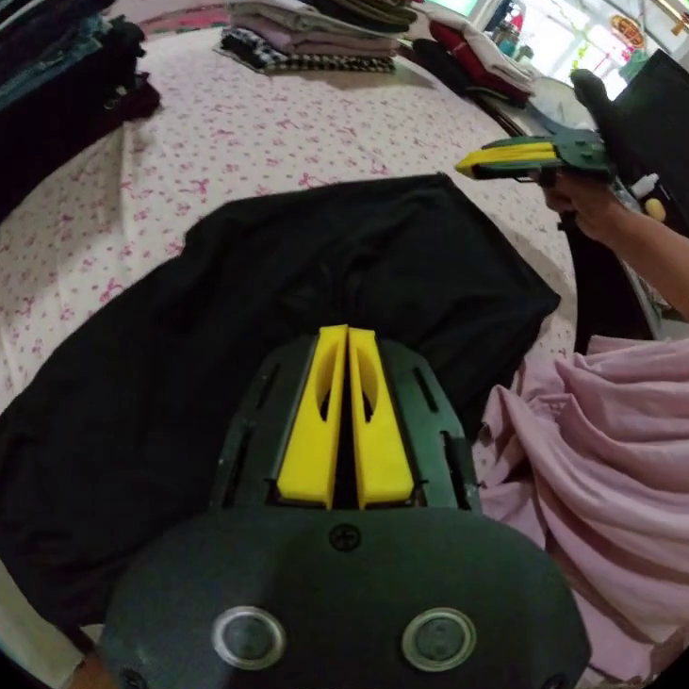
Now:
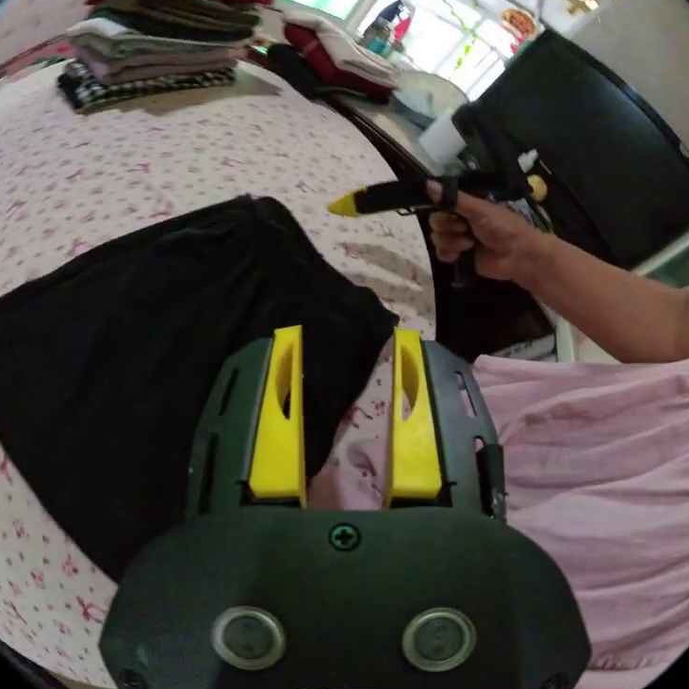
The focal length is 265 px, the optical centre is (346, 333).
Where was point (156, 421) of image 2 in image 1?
[397, 328]
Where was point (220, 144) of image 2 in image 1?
[406, 126]
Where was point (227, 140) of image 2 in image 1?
[411, 124]
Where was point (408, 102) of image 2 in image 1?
[542, 108]
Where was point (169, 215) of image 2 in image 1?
[385, 174]
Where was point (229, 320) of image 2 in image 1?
[449, 266]
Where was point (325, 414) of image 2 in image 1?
[510, 355]
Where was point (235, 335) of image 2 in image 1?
[453, 277]
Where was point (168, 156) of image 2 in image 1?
[367, 127]
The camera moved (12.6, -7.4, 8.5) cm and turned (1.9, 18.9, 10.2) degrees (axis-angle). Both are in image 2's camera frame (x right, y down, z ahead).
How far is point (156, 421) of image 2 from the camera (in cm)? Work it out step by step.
Match in image 1: (397, 328)
Lens distortion: too large to triangulate
Depth by eye ≈ 18.8 cm
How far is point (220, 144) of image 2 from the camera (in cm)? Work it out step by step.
Match in image 1: (406, 126)
Lens distortion: too large to triangulate
Depth by eye ≈ 37.4 cm
